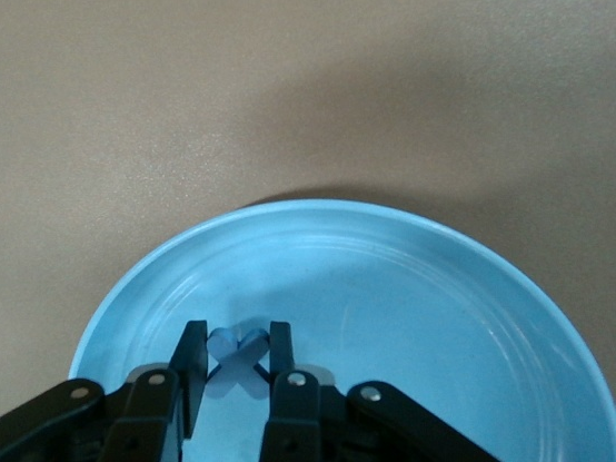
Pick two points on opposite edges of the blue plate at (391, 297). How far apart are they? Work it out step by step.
True size ≈ 15.8 cm
Opposite edges: (123, 277), (594, 360)
Apparent size = √((594 − 123)² + (360 − 277)²) = 478 px
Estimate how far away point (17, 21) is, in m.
0.178
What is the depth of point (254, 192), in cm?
17.3
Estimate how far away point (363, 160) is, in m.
0.165
